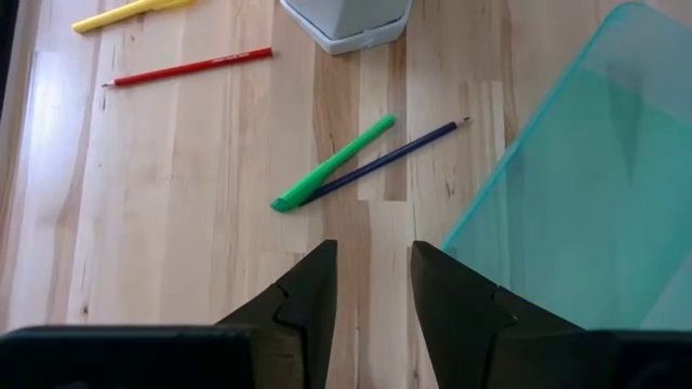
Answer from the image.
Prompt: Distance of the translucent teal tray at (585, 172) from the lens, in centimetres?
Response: 30.5

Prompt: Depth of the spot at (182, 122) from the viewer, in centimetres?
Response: 33.6

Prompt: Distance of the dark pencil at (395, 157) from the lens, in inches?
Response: 12.5

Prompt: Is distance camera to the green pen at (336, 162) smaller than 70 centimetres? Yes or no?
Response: yes

